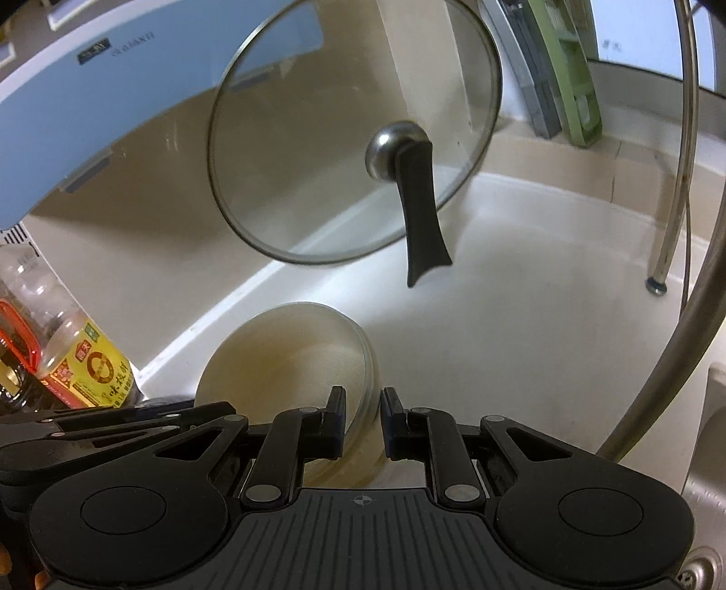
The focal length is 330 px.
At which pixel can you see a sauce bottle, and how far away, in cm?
(95, 371), 30.3 cm

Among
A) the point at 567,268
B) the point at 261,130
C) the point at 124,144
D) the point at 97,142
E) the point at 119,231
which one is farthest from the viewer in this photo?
the point at 567,268

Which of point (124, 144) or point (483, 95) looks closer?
point (124, 144)

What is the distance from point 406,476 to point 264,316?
0.481 ft

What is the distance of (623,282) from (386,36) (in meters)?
0.427

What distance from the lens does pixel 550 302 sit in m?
0.308

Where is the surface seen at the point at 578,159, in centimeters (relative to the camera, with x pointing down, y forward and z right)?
(-17.8, 30.0, 24.7)

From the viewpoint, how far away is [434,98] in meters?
0.380

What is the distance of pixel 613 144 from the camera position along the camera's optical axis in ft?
0.949

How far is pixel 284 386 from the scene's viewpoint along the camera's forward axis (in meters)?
0.204

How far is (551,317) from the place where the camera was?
29.5cm

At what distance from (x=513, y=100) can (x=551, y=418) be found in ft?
1.282

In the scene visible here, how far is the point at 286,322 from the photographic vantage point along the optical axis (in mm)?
207

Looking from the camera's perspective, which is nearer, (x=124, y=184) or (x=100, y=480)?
(x=100, y=480)

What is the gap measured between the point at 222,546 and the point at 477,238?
42.9 cm

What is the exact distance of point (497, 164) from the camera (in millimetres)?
391

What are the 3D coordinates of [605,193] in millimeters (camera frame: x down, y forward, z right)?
(-140, 299, 279)

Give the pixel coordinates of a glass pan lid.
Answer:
[340,135]

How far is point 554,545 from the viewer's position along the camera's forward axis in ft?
0.130
